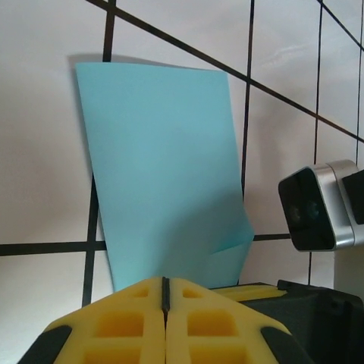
**Question:** Tell me how far it is between the paper plane at (163, 167) and the point at (102, 321).
a. 8.7 centimeters
b. 4.2 centimeters
**Answer:** a

**Question:** Checking: how far is the point at (102, 321) from my camera right now?
a. 16.4 centimeters
b. 6.9 centimeters
c. 10.6 centimeters
**Answer:** b

**Question:** What's the depth to the point at (312, 55)?
a. 25.7 centimeters
b. 53.7 centimeters
**Answer:** a

**Question:** At what distance from the camera does the paper plane at (163, 167) appear?
a. 14.6 centimeters
b. 8.3 centimeters
**Answer:** a

**Question:** Between the point at (333, 146) and the point at (148, 129), which is at greater depth?
a. the point at (148, 129)
b. the point at (333, 146)
**Answer:** b

**Question:** Judge whether the point at (109, 250) lies more than 6.9 centimeters away from the camera.
a. Yes
b. No
**Answer:** a

